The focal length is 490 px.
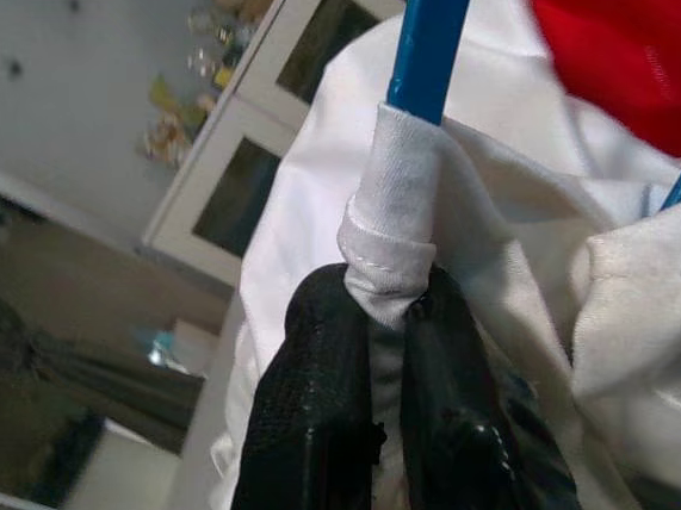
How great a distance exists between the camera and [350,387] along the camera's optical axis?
61 mm

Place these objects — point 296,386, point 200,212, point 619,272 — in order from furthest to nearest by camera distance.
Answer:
point 200,212
point 619,272
point 296,386

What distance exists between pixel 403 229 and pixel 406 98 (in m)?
0.018

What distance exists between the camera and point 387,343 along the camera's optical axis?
0.073 meters

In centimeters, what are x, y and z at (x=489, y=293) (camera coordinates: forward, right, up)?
(8.3, 2.6, -0.7)

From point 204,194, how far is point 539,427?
100.9cm

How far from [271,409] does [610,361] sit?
5.5 centimetres

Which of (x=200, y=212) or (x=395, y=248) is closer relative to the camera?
(x=395, y=248)

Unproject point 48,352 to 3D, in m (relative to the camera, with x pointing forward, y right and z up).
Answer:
(1.210, -0.738, -0.246)

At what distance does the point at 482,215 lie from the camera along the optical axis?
79 mm

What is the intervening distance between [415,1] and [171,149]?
4.215ft

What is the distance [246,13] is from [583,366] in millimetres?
1318

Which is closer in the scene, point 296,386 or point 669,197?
point 296,386

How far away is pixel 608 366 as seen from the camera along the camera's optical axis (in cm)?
7.8

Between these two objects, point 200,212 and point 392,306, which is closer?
point 392,306

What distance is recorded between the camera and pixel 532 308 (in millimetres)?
81

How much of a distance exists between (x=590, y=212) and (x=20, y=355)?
4.644 feet

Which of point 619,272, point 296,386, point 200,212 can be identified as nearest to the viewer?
point 296,386

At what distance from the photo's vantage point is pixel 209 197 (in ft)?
3.328

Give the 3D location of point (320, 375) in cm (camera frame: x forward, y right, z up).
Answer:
(6.2, -0.3, -1.6)

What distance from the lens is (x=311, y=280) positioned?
0.077m

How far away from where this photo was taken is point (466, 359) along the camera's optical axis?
6.3cm

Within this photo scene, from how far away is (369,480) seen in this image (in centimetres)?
6.4
